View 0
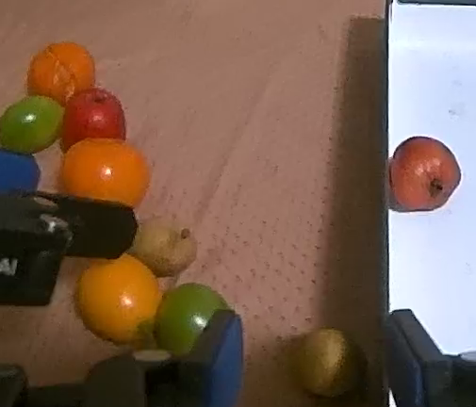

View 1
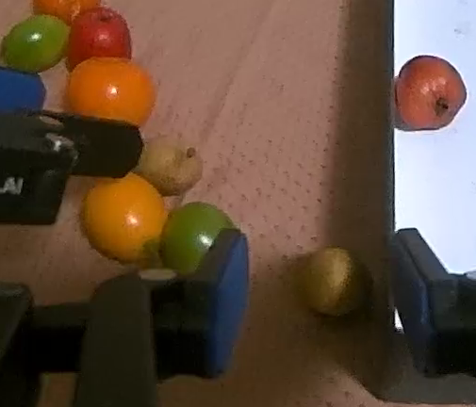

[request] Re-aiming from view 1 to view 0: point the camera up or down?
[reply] Up
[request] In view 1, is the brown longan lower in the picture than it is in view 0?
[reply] No
